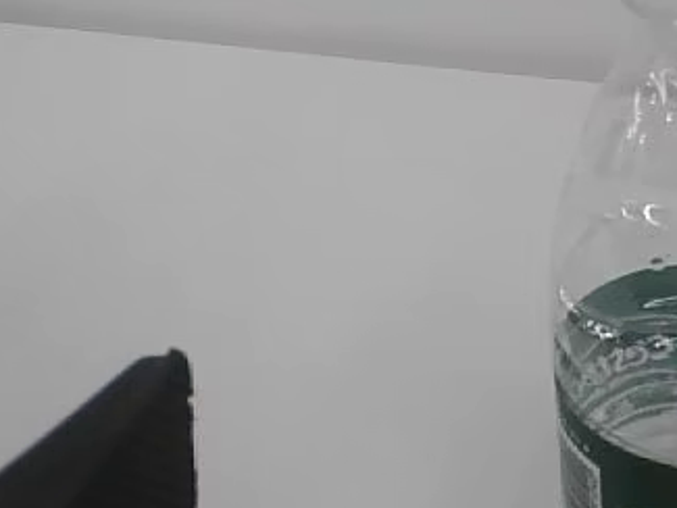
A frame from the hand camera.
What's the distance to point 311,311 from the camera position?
It's about 36.4 cm away.
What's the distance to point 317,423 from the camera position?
It's about 31.8 cm away.
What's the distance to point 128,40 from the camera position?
It's about 59.9 cm away.
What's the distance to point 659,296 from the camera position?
It's about 17.6 cm away.
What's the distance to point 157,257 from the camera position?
It's about 40.7 cm away.
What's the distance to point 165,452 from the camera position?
It's about 11.5 cm away.
